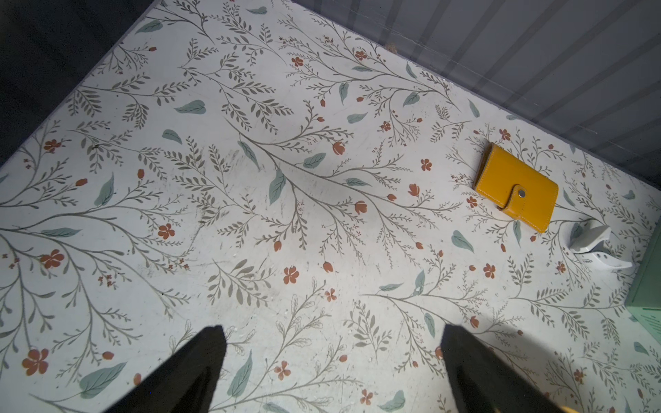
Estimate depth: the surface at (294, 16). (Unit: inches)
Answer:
13.0 inches from the camera.
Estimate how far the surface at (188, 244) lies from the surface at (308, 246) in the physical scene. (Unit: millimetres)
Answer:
Roughly 119 millimetres.
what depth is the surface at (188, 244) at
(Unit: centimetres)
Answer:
About 22.8 centimetres.
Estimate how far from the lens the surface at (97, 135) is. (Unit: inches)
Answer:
Roughly 9.4 inches.
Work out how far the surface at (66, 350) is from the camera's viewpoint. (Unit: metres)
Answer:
Around 0.190 metres.
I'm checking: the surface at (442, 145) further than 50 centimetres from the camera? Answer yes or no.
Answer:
No
